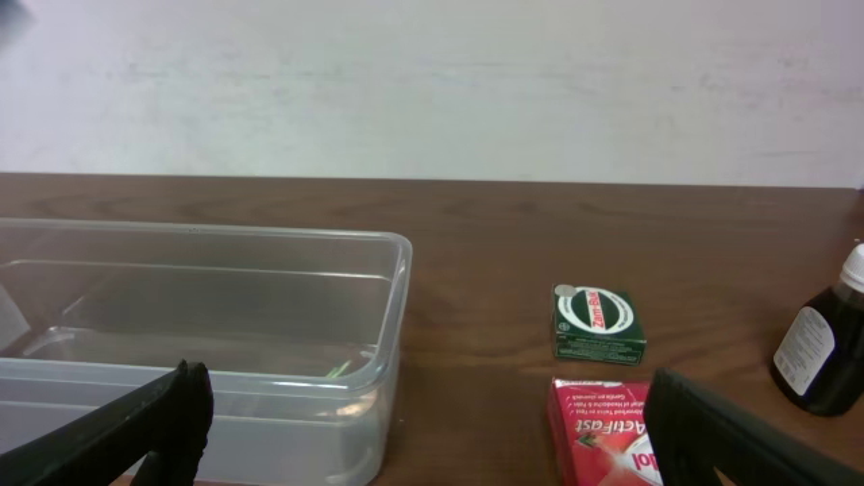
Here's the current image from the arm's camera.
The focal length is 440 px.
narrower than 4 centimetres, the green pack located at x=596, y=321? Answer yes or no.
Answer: no
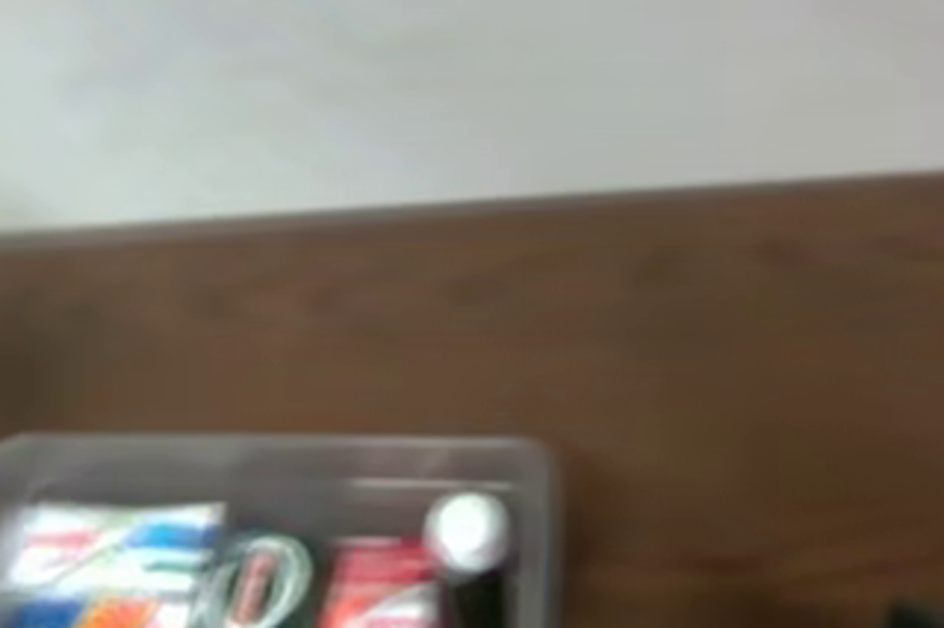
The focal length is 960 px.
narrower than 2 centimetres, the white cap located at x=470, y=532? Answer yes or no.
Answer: no
